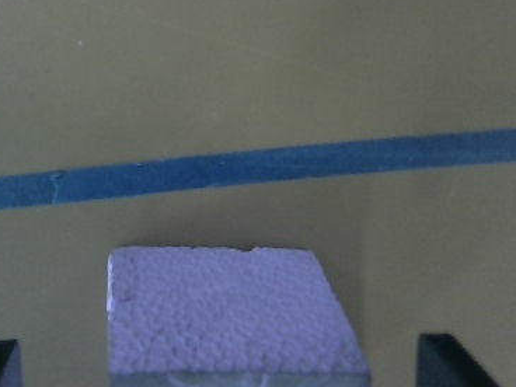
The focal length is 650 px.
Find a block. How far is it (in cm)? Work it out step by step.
Location: (236, 355)
Endpoints: (110, 350), (361, 350)
Size in pixels = 361 - 110 = 251 px
Real size ≈ 5.5 cm
Depth = focal length × real size / size in pixels = 650 × 5.5 / 251 = 14.2 cm
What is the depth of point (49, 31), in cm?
17.2
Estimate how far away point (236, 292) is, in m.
0.17
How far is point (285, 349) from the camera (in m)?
0.14
